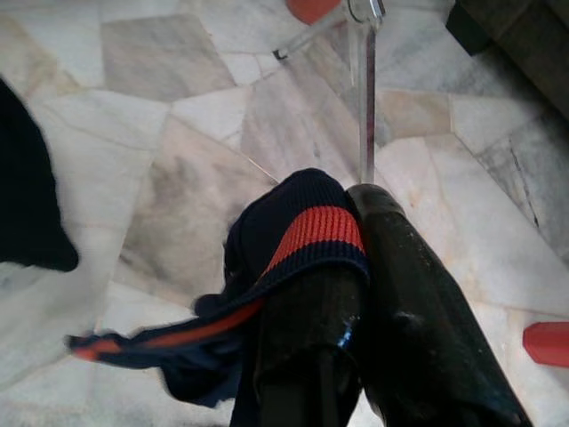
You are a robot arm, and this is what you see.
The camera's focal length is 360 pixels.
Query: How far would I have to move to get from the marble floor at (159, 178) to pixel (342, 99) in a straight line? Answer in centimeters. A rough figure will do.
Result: They're about 46 cm apart.
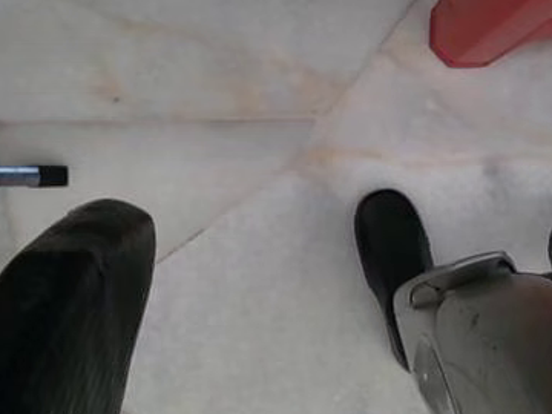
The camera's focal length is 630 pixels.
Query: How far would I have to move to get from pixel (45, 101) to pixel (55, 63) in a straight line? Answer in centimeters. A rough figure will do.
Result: They're about 4 cm apart.
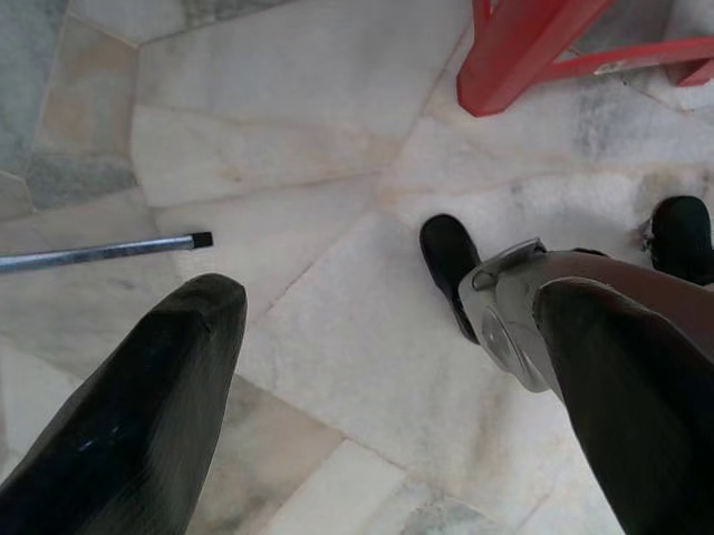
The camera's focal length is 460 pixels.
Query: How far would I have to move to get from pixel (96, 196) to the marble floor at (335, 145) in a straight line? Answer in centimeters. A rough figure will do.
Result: They're about 36 cm apart.
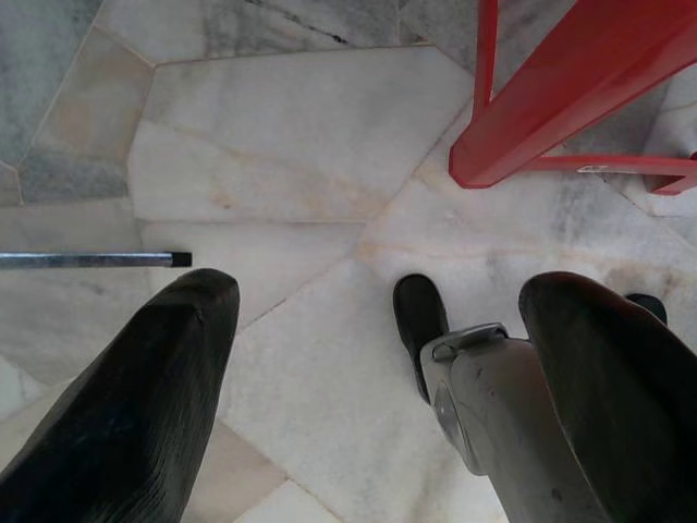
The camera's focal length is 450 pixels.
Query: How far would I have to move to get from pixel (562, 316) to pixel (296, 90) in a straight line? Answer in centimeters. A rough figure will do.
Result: They're about 63 cm apart.
